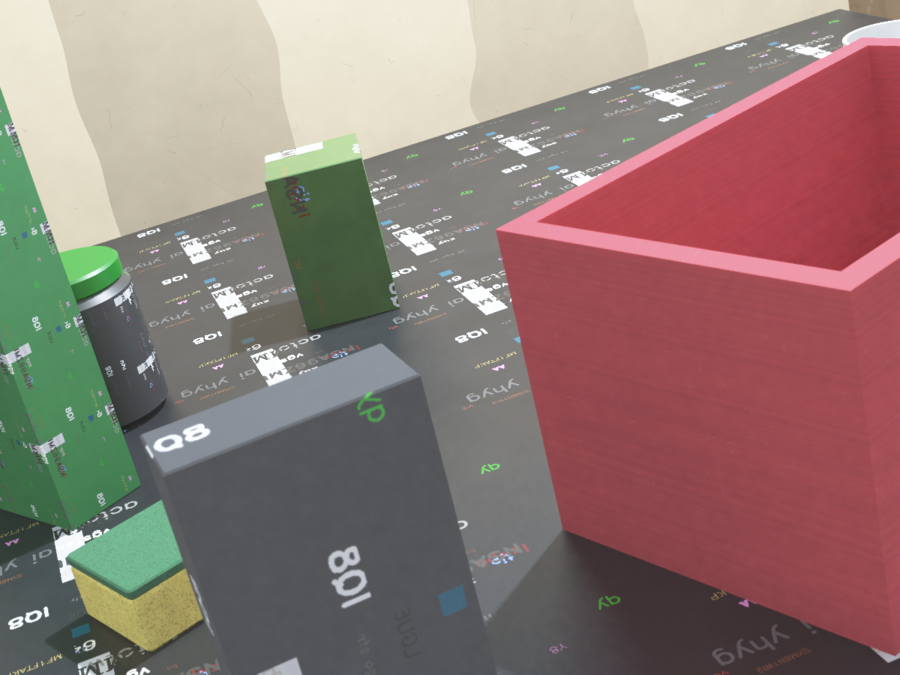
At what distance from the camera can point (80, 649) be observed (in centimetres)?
76.5

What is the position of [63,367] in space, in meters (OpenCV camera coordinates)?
(-0.230, 0.018, 0.870)

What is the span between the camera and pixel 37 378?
857mm

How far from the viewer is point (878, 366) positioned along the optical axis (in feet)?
1.874

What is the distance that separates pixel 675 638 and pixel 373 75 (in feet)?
2.993

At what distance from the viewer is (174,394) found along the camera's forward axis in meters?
1.044

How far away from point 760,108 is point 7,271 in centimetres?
43.1

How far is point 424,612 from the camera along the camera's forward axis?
1.758 ft

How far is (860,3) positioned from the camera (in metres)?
3.923

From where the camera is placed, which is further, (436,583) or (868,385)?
(868,385)

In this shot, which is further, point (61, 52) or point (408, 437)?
point (61, 52)

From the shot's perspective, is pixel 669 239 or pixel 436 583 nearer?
pixel 436 583

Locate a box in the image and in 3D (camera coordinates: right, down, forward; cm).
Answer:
(330, 232), at (-8.7, -7.7, 106.8)

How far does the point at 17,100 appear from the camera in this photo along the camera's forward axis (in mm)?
1359

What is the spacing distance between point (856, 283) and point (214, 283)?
773 millimetres

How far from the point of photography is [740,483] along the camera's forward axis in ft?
2.113

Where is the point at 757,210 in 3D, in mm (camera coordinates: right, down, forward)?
(169, -70, 804)

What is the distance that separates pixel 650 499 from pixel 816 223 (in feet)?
0.759
